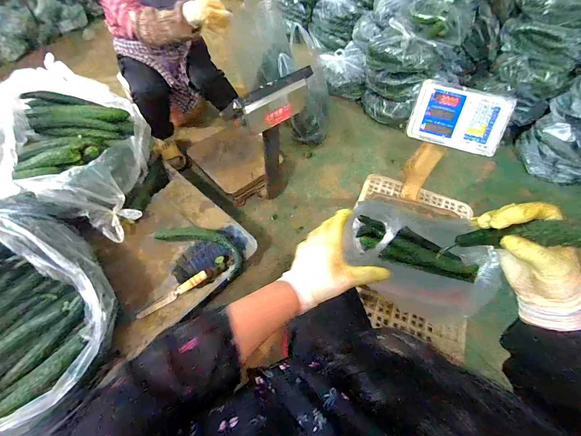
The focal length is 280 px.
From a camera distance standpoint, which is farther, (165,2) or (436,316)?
(165,2)

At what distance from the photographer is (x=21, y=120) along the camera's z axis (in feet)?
2.794

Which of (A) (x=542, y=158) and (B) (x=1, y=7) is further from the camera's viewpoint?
(B) (x=1, y=7)

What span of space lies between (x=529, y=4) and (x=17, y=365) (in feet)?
6.928

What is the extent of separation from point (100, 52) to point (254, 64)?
135.7 cm

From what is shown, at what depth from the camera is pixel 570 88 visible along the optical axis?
1215 millimetres

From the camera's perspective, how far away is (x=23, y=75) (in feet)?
4.290

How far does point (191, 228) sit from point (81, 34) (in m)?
2.025

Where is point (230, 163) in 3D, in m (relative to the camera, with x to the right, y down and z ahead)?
(-0.262, -0.236, 1.245)

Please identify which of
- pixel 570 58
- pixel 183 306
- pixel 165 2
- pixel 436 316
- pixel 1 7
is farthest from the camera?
pixel 1 7

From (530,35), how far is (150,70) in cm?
165.5

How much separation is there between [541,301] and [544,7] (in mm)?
1488

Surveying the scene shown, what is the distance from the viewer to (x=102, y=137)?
0.917 m

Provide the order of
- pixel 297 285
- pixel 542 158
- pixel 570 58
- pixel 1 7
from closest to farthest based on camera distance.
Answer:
pixel 297 285 < pixel 570 58 < pixel 542 158 < pixel 1 7

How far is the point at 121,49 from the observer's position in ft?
3.684

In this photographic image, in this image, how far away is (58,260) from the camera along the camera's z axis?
2.086 feet

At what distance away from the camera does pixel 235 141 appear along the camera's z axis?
1.320m

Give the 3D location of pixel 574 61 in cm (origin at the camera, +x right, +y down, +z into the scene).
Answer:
(125.0, -68.8, 120.6)

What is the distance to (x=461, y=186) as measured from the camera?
1.365 m

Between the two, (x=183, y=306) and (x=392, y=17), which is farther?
(x=392, y=17)

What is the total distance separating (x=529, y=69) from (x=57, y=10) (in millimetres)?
2747

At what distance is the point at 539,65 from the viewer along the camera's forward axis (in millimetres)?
1260

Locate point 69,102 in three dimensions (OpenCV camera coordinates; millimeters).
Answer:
(-725, -377, 947)
